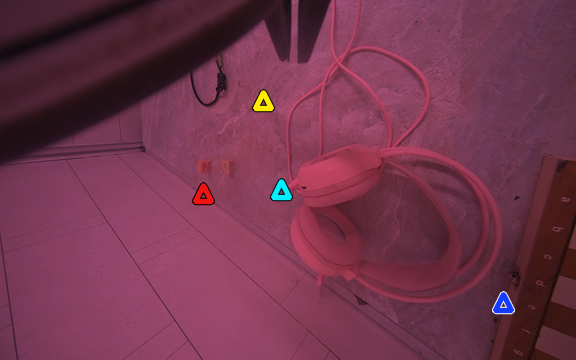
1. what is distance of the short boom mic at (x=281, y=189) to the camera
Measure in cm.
approx. 37.1cm
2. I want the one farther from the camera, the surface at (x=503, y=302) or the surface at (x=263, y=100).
the surface at (x=263, y=100)
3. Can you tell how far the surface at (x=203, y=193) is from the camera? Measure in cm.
approx. 58.0cm
